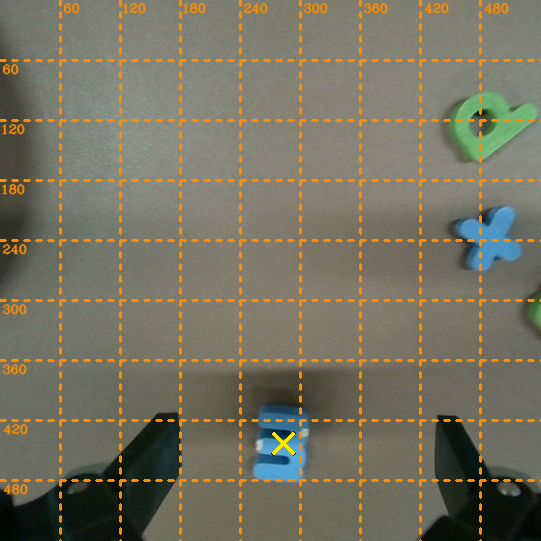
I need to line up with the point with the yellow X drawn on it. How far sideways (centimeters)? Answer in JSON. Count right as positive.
{"right_cm": -1.4}
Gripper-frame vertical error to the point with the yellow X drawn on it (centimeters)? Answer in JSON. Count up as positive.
{"up_cm": -2.1}
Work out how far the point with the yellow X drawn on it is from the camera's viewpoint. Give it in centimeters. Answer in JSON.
{"estimate_cm": 20.7}
